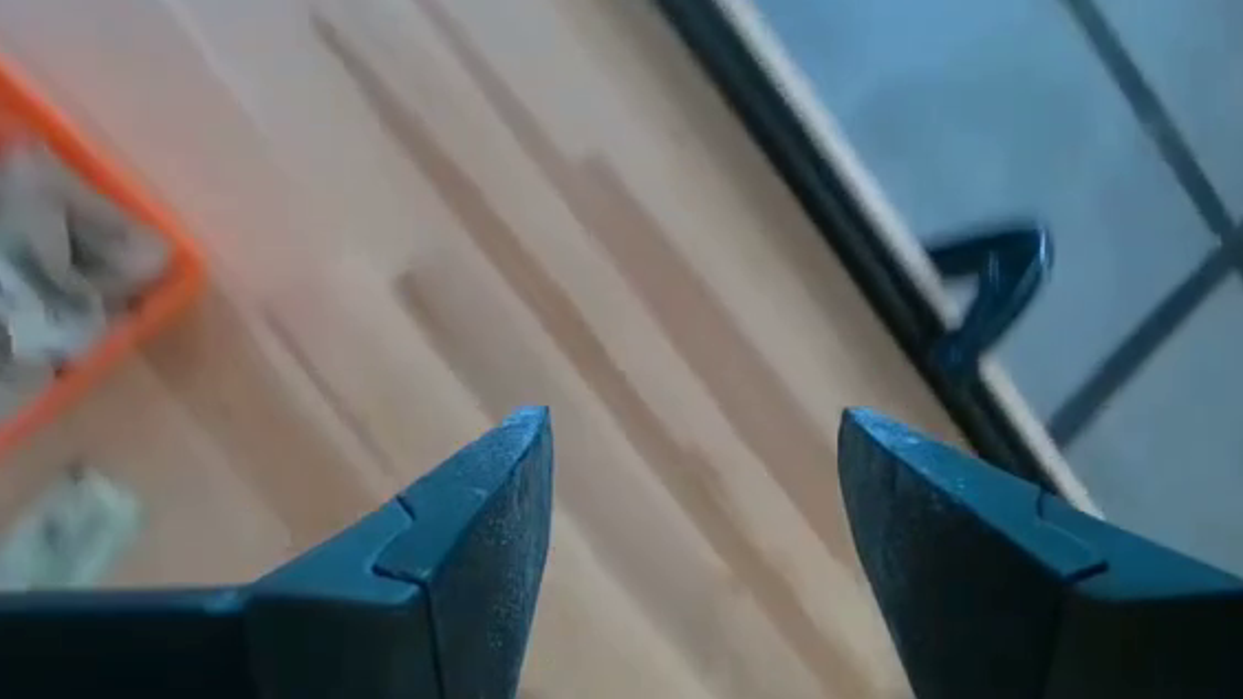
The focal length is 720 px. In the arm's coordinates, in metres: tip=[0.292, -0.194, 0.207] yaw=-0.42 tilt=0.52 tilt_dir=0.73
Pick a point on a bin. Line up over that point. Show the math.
Bin: pixel (142, 243)
Spot straight below the gripper: (550, 402)
Gap right in the picture ≈ -0.159 m
Gap up in the picture ≈ 0.059 m
Picture right, in the arm's axes = (cos(yaw), sin(yaw)) = (cos(-0.42), sin(-0.42)) = (0.913, -0.408)
Picture up, in the arm's axes = (-sin(yaw), cos(yaw)) = (0.408, 0.913)
Move = gap right · picture right + gap up · picture up = -0.159 · (0.913, -0.408) + 0.059 · (0.408, 0.913) = (-0.121, 0.119) m
Goal = tip + move = (0.292, -0.194) + (-0.121, 0.119) = (0.171, -0.075) m
Length of the move = √((-0.121)² + 0.119²) = 0.170 m
Already lined up (within 0.02 m)? 0.170 ≥ 0.02, so no
